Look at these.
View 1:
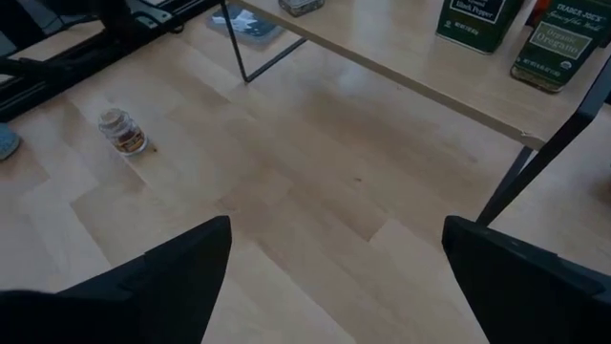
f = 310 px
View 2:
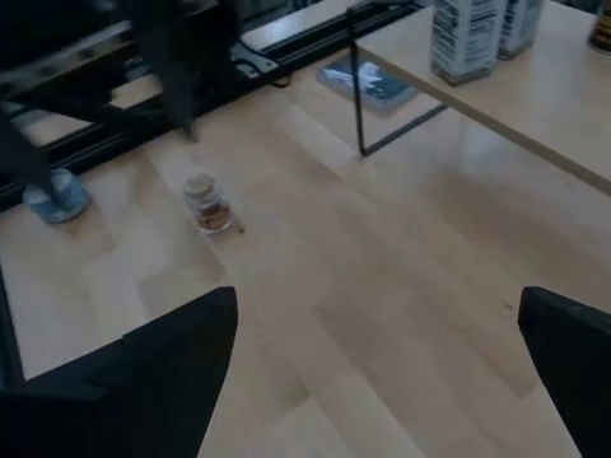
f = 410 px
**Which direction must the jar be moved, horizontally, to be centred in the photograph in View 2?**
right

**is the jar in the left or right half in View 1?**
left

